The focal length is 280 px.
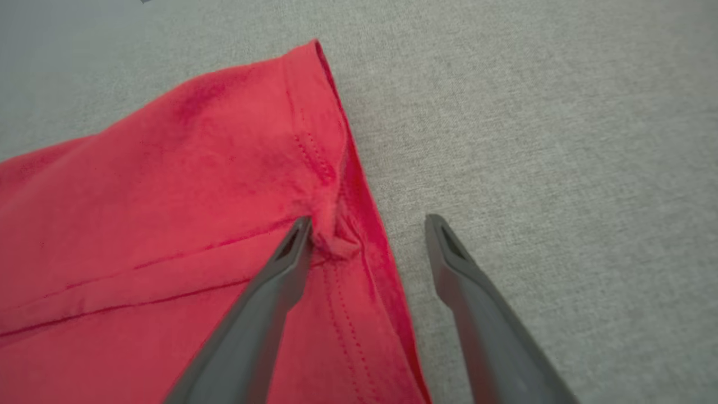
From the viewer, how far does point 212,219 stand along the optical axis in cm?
11.2

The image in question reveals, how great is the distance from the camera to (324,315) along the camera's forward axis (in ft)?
0.319

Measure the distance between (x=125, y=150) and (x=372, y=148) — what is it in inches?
4.07

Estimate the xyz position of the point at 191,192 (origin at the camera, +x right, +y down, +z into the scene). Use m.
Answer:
(-0.068, -0.003, 0.113)

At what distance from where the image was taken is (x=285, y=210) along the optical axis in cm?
10.9

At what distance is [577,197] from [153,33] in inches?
11.17

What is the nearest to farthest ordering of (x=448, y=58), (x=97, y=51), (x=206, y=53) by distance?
1. (x=448, y=58)
2. (x=206, y=53)
3. (x=97, y=51)

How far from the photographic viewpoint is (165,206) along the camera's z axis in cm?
11.2

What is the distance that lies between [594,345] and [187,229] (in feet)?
0.503

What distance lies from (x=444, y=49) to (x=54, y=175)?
7.63 inches

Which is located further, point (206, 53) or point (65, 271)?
point (206, 53)

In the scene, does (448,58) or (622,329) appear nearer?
(622,329)

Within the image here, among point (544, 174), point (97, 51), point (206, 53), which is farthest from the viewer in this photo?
point (97, 51)

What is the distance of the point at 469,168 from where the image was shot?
0.117 meters

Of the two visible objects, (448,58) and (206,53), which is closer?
(448,58)

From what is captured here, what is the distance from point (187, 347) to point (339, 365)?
0.057 m

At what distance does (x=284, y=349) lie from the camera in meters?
0.096

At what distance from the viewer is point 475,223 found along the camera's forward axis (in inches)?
4.22

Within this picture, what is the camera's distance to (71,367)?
0.330 feet

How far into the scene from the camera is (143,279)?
106 mm

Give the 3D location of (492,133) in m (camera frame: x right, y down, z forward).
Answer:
(0.060, -0.030, 0.123)

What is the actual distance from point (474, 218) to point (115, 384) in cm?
14.9

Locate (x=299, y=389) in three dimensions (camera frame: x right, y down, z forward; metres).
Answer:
(-0.019, 0.063, 0.091)
